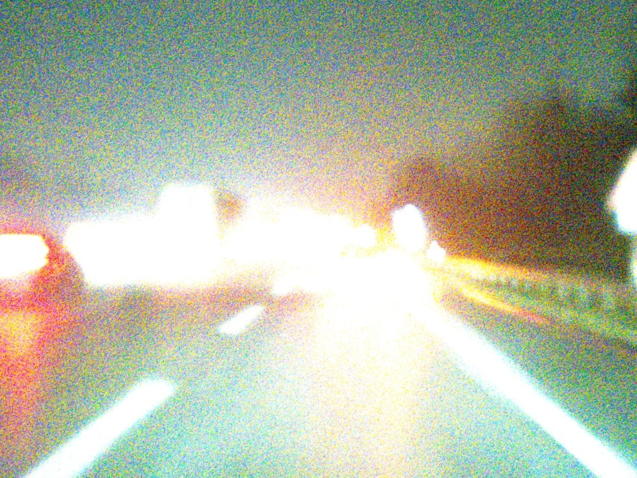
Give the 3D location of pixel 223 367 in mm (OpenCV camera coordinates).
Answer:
(-1152, 1483, 11029)

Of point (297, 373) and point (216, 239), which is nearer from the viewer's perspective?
point (297, 373)

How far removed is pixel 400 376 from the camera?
10347 millimetres

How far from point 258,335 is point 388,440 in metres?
8.21

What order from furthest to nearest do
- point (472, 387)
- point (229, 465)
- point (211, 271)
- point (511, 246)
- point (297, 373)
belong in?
point (211, 271)
point (511, 246)
point (297, 373)
point (472, 387)
point (229, 465)

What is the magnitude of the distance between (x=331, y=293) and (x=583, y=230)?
5771 mm

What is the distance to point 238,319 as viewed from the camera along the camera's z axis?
17954 millimetres

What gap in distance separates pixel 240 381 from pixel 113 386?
134cm

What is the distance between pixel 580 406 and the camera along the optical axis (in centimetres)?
824

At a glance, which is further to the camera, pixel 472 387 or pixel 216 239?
pixel 216 239

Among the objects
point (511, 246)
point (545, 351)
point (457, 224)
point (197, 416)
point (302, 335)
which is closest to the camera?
point (197, 416)

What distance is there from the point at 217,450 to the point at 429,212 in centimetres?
7368

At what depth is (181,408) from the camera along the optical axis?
847 cm

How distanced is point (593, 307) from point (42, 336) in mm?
11973

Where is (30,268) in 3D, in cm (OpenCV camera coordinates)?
(-611, 59, 1949)

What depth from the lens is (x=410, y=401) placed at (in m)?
8.70

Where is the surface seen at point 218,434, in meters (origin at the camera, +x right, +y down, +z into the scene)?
(-0.79, 1.48, 7.19)

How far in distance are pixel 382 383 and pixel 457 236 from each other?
2767 inches

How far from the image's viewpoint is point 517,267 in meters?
40.6

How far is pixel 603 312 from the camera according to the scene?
17.6 meters

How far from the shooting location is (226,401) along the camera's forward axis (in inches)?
339

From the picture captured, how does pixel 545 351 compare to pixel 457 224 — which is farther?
pixel 457 224

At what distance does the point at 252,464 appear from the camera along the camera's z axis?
6415 mm
